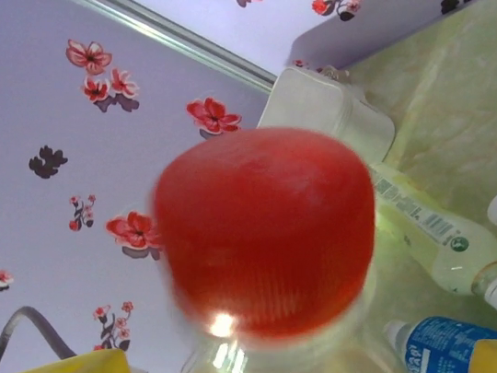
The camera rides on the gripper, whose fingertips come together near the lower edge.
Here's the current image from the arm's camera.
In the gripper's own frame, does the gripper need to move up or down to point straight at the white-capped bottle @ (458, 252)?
down
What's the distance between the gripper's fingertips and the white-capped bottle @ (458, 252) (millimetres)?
239mm
